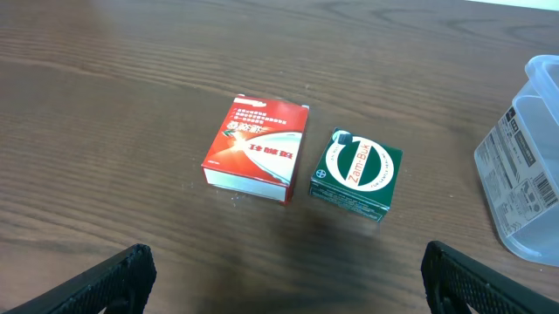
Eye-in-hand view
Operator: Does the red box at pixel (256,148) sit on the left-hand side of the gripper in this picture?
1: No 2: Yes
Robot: 2
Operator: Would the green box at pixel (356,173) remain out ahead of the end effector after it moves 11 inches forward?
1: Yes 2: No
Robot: 2
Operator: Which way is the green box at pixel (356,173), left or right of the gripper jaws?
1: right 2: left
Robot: 1
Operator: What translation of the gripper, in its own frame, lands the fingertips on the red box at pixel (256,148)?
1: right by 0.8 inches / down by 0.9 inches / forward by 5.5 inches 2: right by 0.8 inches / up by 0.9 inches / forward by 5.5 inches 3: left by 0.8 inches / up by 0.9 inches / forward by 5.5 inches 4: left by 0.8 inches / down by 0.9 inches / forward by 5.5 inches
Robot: 4
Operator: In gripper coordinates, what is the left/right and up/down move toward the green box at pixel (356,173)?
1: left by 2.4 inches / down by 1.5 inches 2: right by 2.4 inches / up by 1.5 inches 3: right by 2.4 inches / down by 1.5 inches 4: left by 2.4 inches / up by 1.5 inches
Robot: 3
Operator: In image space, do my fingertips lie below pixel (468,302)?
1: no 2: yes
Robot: 1
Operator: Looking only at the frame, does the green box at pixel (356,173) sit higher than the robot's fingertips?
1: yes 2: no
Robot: 1
